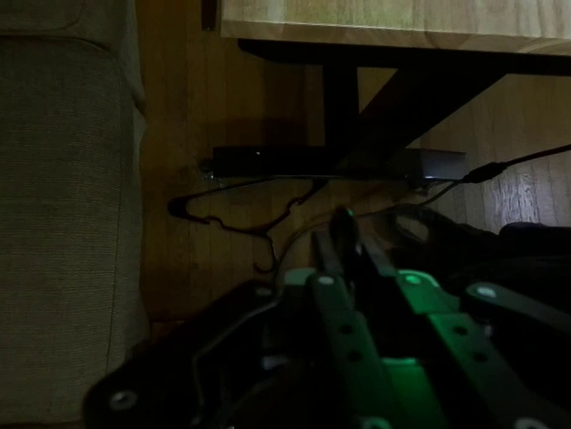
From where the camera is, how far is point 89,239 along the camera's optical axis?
1.975 feet

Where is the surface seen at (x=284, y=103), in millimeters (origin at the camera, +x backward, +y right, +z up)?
(-1177, -4, 299)

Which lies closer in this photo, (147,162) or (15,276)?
(15,276)

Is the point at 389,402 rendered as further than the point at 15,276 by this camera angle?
No

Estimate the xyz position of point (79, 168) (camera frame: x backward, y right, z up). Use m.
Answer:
(-0.615, -0.296, 0.067)

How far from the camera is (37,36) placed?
2.105ft

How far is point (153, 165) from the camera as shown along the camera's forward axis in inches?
43.88

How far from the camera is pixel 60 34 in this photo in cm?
64.8

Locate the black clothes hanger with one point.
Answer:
(179, 207)

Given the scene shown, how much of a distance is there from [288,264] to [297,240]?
0.068m

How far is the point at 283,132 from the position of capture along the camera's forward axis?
3.830 ft

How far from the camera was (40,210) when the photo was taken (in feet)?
1.934

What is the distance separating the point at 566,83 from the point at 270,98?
0.868 m

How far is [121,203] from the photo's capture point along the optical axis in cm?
66.1

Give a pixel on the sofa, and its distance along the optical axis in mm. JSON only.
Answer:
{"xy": [28, 238], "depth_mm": 580}

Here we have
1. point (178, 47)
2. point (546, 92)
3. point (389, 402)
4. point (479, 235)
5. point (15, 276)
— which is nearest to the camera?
point (389, 402)

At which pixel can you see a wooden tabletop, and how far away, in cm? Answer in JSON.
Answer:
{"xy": [414, 24], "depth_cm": 42.4}

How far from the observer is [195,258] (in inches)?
43.03

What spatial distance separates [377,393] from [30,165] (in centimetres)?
65.1

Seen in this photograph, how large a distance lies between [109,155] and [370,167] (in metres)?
0.610
